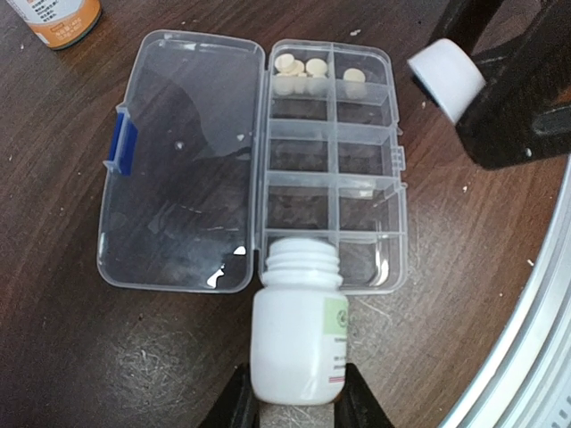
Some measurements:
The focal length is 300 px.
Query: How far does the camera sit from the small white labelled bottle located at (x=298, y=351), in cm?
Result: roughly 7.3 cm
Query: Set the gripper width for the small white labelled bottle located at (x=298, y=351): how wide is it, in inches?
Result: roughly 1.1 in
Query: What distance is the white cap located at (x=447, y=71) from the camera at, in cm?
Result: roughly 5.3 cm
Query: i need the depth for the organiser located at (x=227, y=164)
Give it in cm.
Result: roughly 14.6 cm
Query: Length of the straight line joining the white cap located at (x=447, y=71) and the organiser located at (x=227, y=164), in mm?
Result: roughly 114 mm
